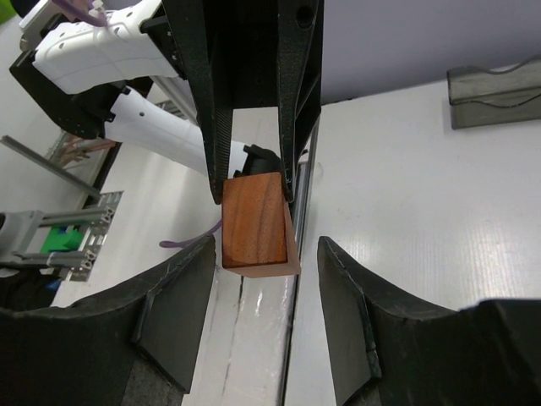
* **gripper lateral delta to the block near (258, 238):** left by 3 mm
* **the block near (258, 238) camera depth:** 143 mm
